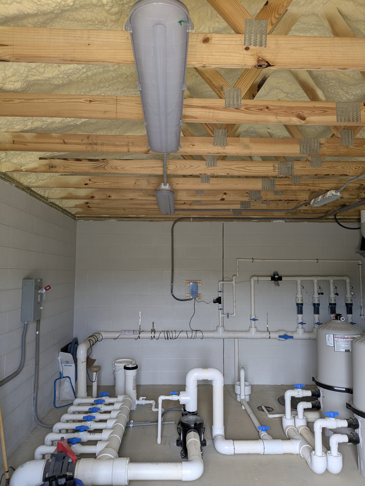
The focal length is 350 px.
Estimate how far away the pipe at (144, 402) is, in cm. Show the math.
Edges: (135, 400), (158, 409)
Actual size ~ 31.9 cm
Size in pixels = sqrt((158 - 135)**2 + (409 - 400)**2) = 25 px
Distance = focal length * actual size / size in pixels = 350 * 31.9 / 25 = 446.6 cm
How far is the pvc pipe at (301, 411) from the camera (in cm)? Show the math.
Edges: (304, 401), (304, 419)
Actual size ~ 20.5 cm
Size in pixels = 419 - 401 = 18 px
Distance = focal length * actual size / size in pixels = 350 * 20.5 / 18 = 398.6 cm
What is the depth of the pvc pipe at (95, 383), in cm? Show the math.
Edges: (95, 371), (94, 397)
Actual size ~ 36.9 cm
Size in pixels = sqrt((95 - 94)**2 + (397 - 371)**2) = 26 px
Distance = focal length * actual size / size in pixels = 350 * 36.9 / 26 = 496.7 cm
